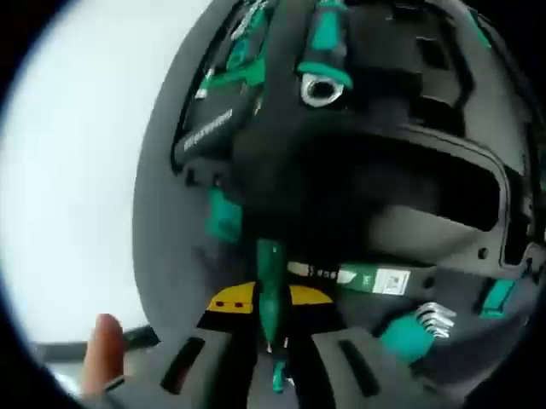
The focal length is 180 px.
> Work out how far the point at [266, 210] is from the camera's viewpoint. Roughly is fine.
It's about 0.09 m away.
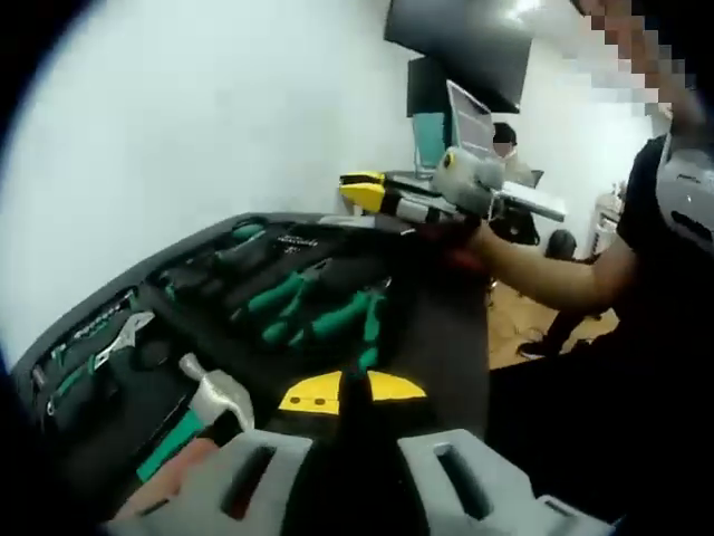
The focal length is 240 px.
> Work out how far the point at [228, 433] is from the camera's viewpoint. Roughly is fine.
It's about 0.09 m away.
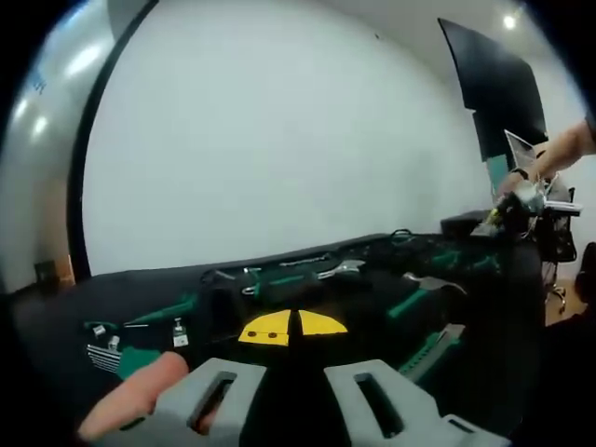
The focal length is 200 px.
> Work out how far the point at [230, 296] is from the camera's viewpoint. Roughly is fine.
It's about 0.22 m away.
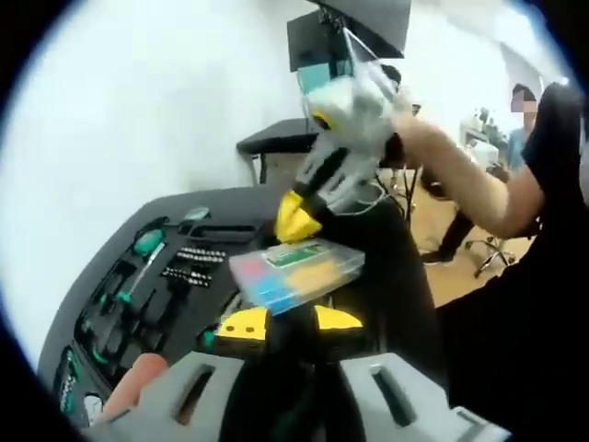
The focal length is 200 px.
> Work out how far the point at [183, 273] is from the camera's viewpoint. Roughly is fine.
It's about 0.20 m away.
